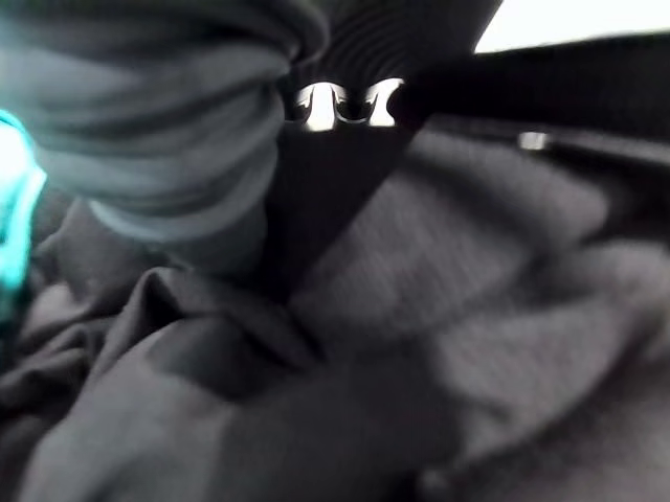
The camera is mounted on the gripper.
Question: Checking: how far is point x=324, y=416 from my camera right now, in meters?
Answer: Maybe 0.065 m.

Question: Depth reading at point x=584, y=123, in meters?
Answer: 0.070 m or so.

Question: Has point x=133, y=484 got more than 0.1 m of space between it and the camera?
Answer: Nope

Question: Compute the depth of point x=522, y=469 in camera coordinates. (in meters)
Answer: Roughly 0.061 m from the viewpoint.

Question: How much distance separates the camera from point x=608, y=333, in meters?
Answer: It's 0.068 m away.

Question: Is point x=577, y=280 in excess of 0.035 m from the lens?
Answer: Yep

